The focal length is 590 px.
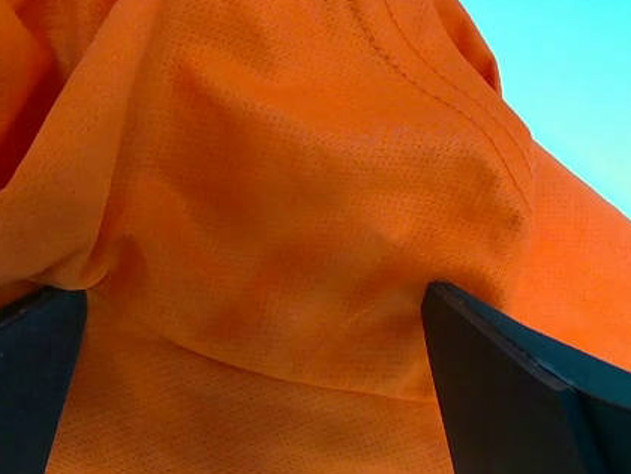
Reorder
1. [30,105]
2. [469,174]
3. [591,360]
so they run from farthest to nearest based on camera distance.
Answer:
[469,174] → [30,105] → [591,360]

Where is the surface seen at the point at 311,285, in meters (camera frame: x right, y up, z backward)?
(-0.001, -0.012, -0.141)

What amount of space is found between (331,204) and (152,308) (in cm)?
4.8

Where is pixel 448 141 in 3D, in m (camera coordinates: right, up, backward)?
(0.030, 0.022, -0.136)

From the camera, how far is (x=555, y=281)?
0.176 meters

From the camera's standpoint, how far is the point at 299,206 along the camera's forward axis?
5.32 inches

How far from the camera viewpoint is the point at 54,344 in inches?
4.93

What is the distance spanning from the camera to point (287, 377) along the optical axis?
146mm

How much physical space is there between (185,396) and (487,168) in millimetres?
90

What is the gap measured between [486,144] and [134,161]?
0.265 ft

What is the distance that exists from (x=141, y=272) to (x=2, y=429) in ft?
0.140

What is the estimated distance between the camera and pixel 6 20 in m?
0.108

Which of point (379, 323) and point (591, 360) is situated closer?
point (591, 360)

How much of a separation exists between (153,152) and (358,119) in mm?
46

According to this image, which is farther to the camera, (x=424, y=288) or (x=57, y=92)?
(x=424, y=288)

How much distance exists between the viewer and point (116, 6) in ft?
0.371

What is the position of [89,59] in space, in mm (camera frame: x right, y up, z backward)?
(-44, 35, -110)

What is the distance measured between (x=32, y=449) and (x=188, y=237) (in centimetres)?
5.5

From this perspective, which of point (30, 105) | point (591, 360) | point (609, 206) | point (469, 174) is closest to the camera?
point (591, 360)

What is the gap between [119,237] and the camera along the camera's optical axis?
4.97 inches

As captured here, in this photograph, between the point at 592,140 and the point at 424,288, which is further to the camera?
the point at 592,140

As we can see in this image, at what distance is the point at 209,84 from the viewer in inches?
4.90

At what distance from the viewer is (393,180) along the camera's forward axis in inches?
5.34
